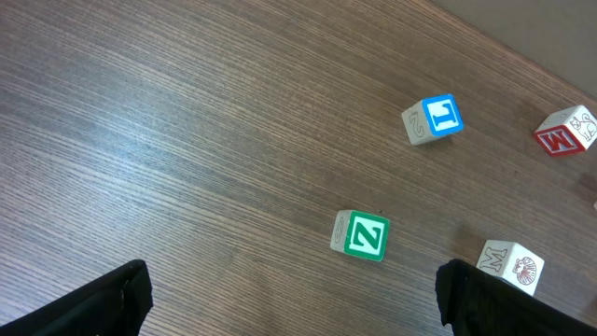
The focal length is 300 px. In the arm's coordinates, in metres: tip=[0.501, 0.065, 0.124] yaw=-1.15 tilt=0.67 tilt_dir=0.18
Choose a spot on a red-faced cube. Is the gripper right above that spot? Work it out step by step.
Red-faced cube: at (564, 134)
Where the gripper would land: (265, 248)
Error right in the image ~ 0.262 m
Error up in the image ~ 0.098 m
Image right, in the arm's axes = (cos(yaw), sin(yaw)) = (cos(-1.15), sin(-1.15)) = (0.408, -0.913)
Image up, in the arm's axes = (-sin(yaw), cos(yaw)) = (0.913, 0.408)
Move = error right * image right + error up * image up = 0.262 * (0.408, -0.913) + 0.098 * (0.913, 0.408) = (0.196, -0.199) m
Goal = tip + move = (0.501, 0.065) + (0.196, -0.199) = (0.697, -0.134) m
Distance to move = sqrt(0.196**2 + (-0.199)**2) = 0.279 m
Lined up (within 0.02 m)? 0.279 >= 0.02, so no
